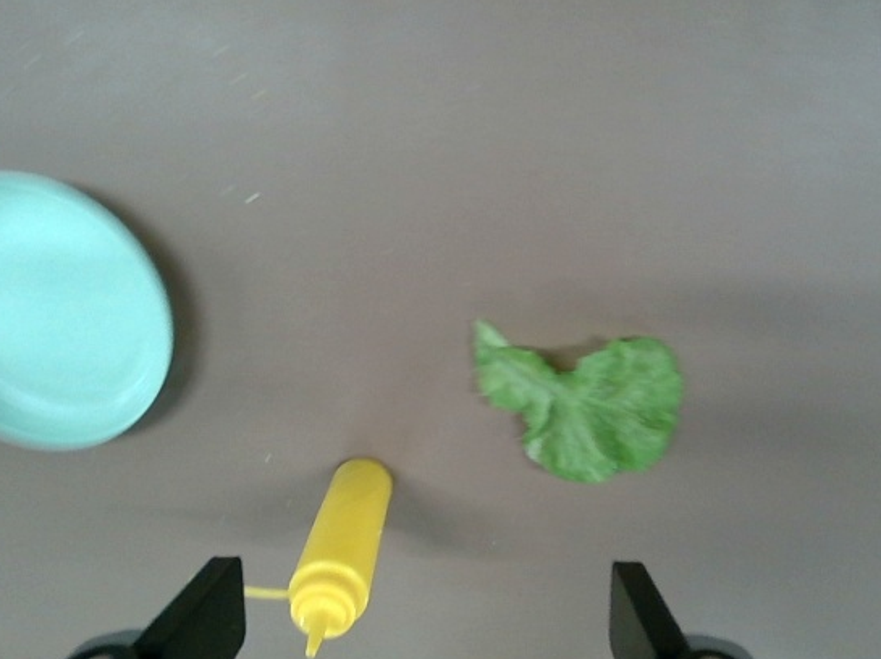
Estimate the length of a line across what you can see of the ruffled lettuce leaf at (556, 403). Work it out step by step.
Real size ~ 14.6 cm
Opposite edges: (485, 397), (678, 415)
Size in pixels = sqrt((678 - 485)**2 + (415 - 397)**2) = 194 px
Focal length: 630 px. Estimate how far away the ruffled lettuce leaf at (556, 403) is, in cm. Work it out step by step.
Depth = focal length * real size / size in pixels = 630 * 14.6 / 194 = 47.4 cm
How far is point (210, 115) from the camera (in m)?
0.420
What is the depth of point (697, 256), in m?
0.438
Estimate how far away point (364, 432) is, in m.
0.490
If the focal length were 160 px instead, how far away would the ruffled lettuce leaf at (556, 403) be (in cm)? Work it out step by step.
Depth = focal length * real size / size in pixels = 160 * 14.6 / 194 = 12.0 cm
